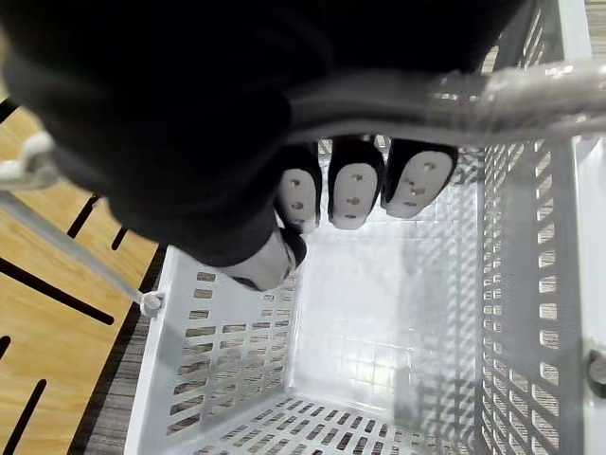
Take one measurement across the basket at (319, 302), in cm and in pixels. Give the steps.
Real size ≈ 23.2 cm
Edge pixels: (163, 306), (580, 296)
Apparent size = sqrt((580 - 163)^2 + (306 - 296)^2) = 417 px
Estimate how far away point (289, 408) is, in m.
0.30
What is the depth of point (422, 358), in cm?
30.2
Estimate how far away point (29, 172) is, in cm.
9.1
